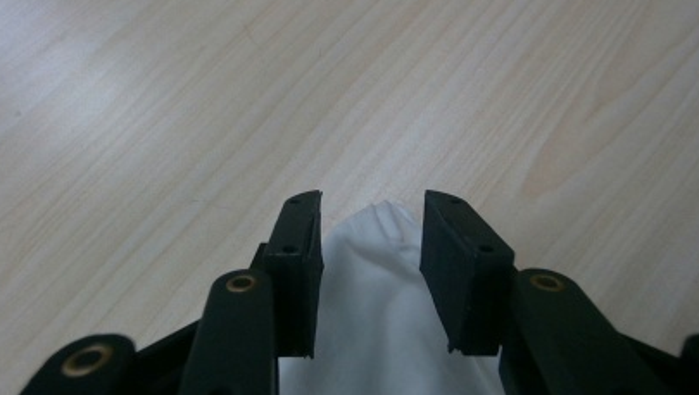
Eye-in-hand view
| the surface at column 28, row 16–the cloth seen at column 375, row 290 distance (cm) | 27 |
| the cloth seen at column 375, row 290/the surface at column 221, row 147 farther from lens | surface at column 221, row 147 |
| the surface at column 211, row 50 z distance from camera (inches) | 8 |
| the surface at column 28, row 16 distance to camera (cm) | 22 |
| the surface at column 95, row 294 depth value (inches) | 6 |
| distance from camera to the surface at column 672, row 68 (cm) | 17 |
